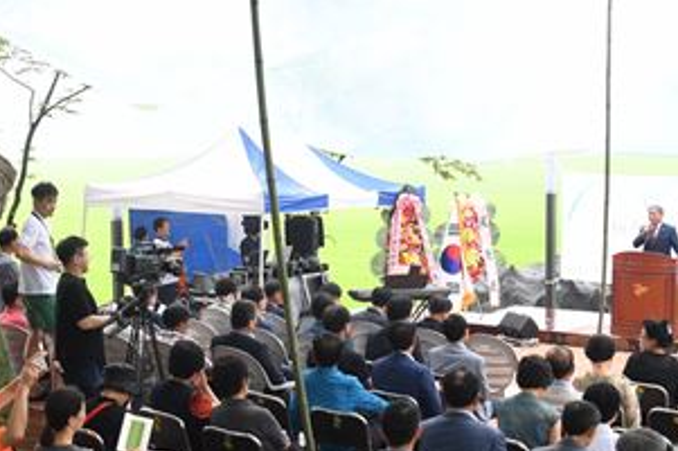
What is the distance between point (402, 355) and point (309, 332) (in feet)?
6.31

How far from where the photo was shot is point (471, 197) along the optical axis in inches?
656

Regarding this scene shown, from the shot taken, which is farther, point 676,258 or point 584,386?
point 676,258

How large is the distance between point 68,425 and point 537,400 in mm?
2678

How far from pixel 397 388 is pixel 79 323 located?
2.23m

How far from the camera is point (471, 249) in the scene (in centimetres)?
1672

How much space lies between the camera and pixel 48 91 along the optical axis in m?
17.6

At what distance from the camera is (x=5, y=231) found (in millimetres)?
10324

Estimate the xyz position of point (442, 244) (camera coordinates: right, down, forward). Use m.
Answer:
(1.46, 0.27, 17.24)

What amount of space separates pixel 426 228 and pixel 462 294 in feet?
3.55

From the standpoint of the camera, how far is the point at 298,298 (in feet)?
44.7

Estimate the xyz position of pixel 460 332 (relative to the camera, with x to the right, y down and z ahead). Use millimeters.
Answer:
(830, 731, 8367)

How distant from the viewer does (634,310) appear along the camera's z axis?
555 inches

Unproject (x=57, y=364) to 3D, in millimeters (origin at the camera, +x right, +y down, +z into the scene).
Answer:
(-2043, 1006, 8846)

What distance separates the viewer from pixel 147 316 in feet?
29.8

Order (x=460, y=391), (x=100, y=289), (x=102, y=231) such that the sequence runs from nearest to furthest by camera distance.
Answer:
(x=460, y=391) → (x=100, y=289) → (x=102, y=231)

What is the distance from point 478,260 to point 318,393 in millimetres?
9926

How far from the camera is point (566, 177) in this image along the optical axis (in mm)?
16549

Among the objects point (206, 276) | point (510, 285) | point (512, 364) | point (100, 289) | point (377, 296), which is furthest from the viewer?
point (100, 289)

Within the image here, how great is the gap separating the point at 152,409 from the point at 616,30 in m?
3.62

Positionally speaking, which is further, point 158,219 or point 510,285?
point 510,285

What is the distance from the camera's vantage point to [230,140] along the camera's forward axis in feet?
45.0

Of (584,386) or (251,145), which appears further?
(251,145)
